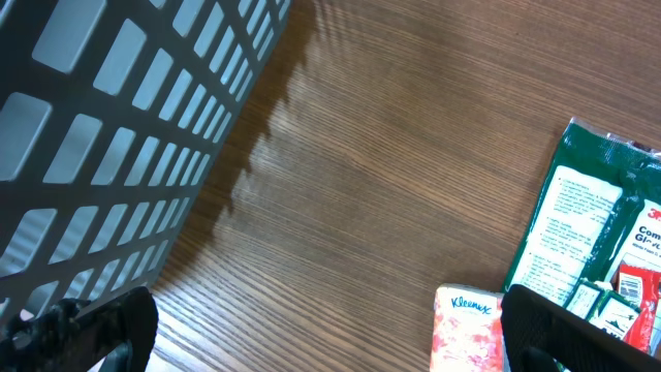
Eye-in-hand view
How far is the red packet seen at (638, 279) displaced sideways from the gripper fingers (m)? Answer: Right by 0.248m.
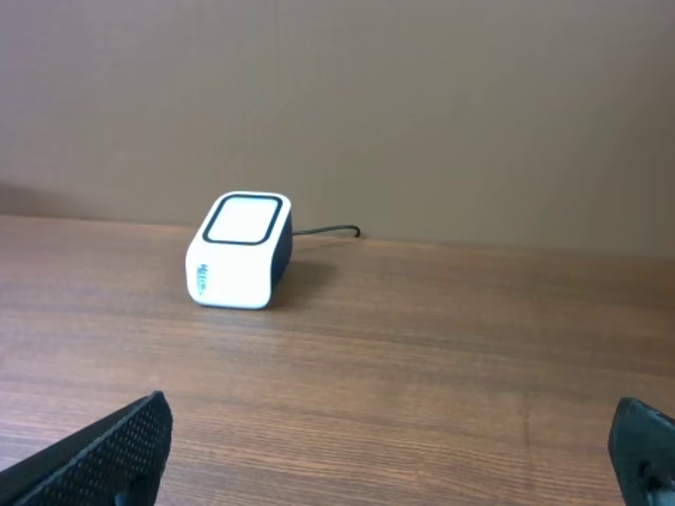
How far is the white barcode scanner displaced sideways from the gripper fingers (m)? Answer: Left by 0.152m.
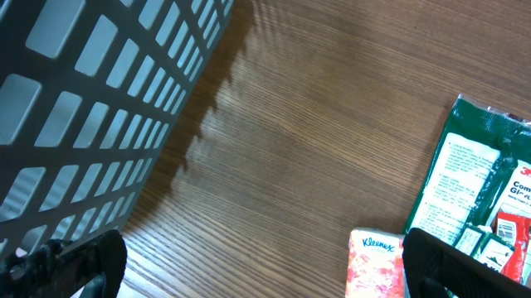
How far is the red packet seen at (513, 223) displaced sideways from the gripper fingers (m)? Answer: Right by 0.248m.
